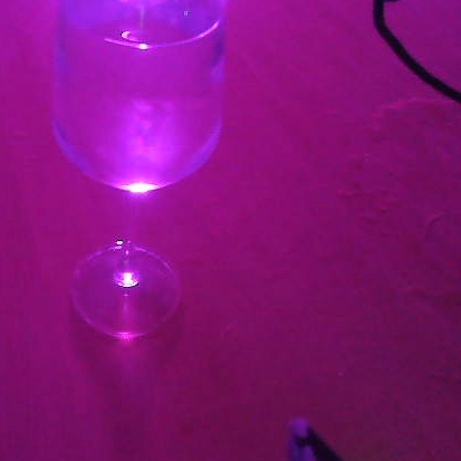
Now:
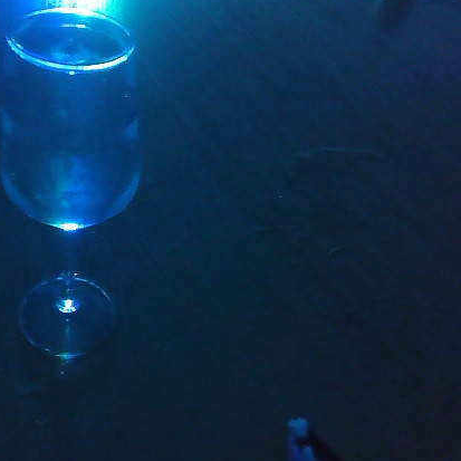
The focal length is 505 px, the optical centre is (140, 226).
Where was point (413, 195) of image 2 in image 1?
out of view
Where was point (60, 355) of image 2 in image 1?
[118, 335]
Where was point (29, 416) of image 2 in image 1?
[85, 404]
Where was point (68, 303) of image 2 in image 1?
[127, 275]
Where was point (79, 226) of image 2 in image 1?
[149, 186]
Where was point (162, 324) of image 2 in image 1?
[233, 301]
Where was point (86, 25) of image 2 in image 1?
out of view
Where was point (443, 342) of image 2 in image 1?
out of view
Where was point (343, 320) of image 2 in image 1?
[449, 301]
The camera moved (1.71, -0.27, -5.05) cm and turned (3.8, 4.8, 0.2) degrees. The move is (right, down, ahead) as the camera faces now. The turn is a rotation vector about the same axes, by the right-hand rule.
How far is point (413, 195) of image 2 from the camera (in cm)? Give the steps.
Same point in image 1: out of view, so can't triangulate
Depth by eye ≈ 52.5 cm
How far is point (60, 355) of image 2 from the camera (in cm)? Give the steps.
Same point in image 1: (118, 335)
Lens distortion: small
Corrected for the turn = (118, 335) rotated by (-3.8, -4.8, -0.2) degrees = (75, 372)
Parallax in y = 372 - 355 = 17 px
Pixels from centre = 372 - 226 = 146 px
Depth = (focal length · move down - pixels from centre · move ahead) / parallax = (505 · (-0.27) - 146 · (-5.05)) / 17 = (-136.35 - (-737.3)) / 17 = 600.95 / 17 = 35.4 cm
